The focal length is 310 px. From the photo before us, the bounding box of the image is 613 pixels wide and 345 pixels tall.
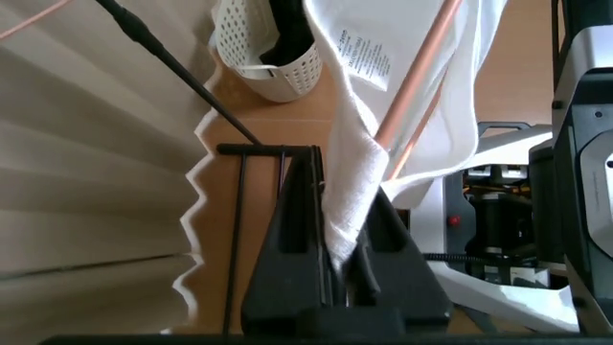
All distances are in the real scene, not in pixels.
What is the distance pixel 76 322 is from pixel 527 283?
46.24 inches

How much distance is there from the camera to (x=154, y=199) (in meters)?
1.01

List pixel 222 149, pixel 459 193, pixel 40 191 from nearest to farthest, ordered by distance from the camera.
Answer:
pixel 40 191
pixel 459 193
pixel 222 149

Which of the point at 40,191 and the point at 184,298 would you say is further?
the point at 184,298

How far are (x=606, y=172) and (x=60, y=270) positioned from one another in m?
0.95

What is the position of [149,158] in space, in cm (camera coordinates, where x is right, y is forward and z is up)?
(-47.9, 96.9, 4.6)

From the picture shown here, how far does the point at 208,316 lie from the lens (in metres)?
1.19

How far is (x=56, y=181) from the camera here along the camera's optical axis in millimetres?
684

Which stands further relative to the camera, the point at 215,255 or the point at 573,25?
the point at 215,255

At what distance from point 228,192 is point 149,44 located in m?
0.81

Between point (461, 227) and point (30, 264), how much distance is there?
106.1 centimetres

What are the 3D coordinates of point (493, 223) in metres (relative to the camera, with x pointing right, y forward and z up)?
(0.565, 0.914, -0.150)

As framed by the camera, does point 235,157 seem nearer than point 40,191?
No

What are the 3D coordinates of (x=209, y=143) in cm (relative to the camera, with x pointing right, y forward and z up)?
(-40.4, 133.6, 12.9)

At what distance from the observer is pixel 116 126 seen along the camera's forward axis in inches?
32.59

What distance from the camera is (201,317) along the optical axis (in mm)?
1197

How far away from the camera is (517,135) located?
0.89 metres

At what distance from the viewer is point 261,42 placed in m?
1.30

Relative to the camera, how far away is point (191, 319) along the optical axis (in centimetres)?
120.3

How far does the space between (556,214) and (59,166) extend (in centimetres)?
92.0

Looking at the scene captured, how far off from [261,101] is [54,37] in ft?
2.55

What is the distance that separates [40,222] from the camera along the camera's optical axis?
654 mm

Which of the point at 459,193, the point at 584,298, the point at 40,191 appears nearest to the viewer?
the point at 584,298
